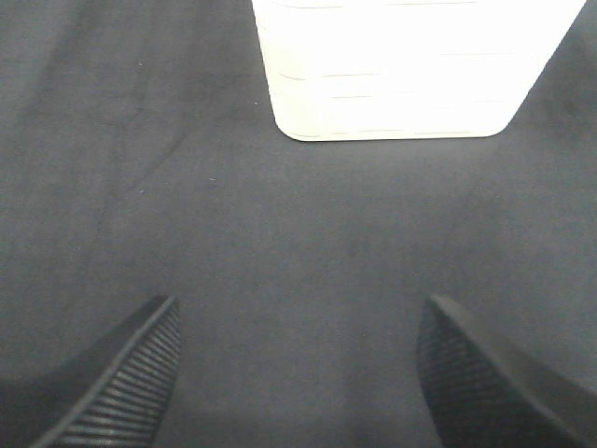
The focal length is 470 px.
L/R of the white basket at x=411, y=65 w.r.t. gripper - right
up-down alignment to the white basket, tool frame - 4.7 cm up
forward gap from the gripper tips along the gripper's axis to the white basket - 25.5 cm
